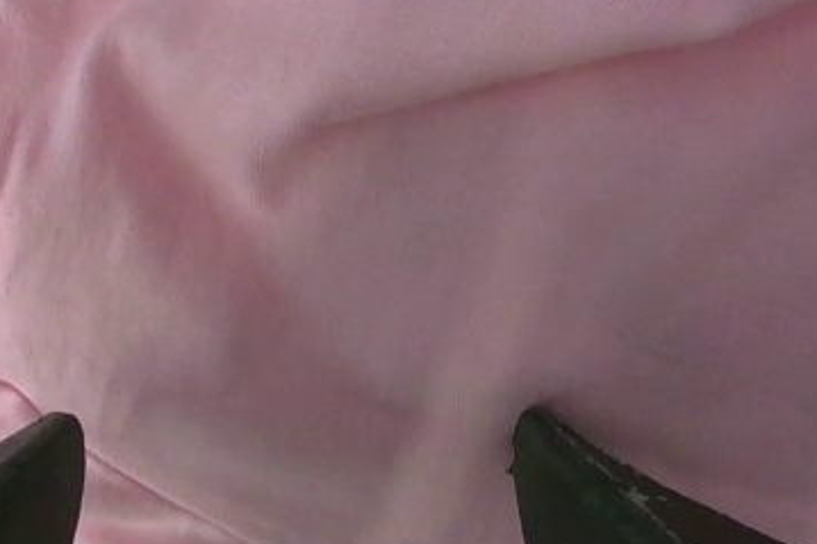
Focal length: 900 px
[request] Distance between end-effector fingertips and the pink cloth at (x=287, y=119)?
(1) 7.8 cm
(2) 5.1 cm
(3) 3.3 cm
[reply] (2) 5.1 cm
